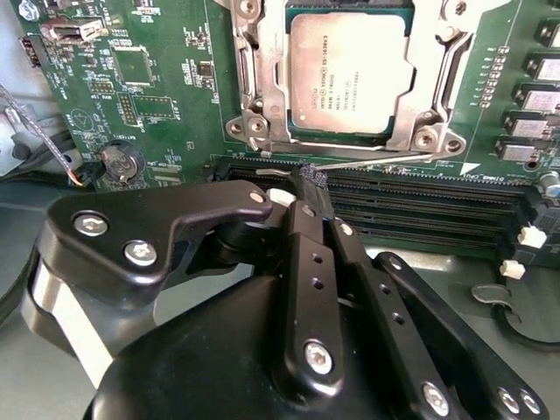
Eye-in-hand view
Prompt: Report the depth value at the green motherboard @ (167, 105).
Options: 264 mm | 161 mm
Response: 161 mm

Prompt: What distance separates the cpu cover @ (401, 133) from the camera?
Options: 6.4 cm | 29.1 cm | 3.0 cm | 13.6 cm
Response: 13.6 cm

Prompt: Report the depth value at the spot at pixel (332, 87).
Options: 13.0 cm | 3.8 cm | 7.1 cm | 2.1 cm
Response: 13.0 cm

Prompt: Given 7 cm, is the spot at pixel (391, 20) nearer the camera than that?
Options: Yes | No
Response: No

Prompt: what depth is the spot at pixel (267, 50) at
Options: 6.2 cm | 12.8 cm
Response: 12.8 cm

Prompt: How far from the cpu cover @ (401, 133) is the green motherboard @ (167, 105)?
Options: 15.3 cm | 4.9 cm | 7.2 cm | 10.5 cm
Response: 10.5 cm

